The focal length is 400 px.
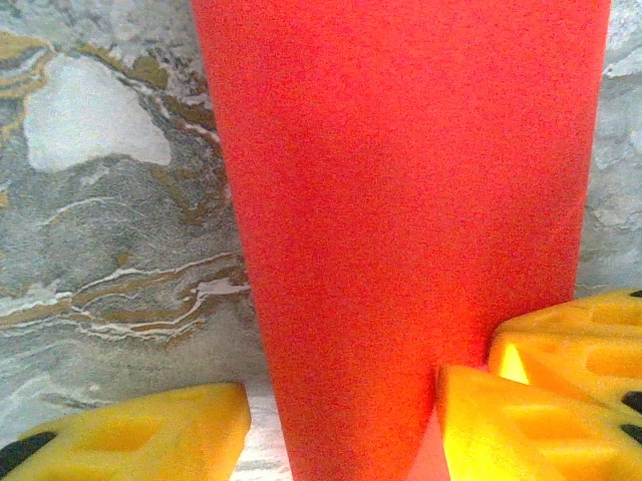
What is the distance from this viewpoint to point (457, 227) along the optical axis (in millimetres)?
87

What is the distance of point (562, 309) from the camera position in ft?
0.34

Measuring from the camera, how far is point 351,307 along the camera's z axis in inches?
3.26

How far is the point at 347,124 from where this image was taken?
7.1 centimetres

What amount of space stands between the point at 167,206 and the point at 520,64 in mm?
75

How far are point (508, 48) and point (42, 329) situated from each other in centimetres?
10.4

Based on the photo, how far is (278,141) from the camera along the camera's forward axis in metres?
0.07

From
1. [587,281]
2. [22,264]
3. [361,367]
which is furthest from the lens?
[587,281]

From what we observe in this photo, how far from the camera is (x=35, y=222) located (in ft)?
0.22

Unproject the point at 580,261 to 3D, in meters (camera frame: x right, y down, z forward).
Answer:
(0.071, 0.006, 0.109)

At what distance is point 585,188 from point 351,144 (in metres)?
0.07

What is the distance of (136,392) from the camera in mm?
82

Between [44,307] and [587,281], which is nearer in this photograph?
[44,307]

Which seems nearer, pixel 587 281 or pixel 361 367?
pixel 361 367

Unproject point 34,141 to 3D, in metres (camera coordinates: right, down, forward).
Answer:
(-0.047, -0.016, 0.062)

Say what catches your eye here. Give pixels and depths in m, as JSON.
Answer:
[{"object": "narrow straight-sided strip", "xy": [401, 200], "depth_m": 0.080}]

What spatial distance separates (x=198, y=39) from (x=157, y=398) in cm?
6.5

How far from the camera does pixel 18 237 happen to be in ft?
0.22
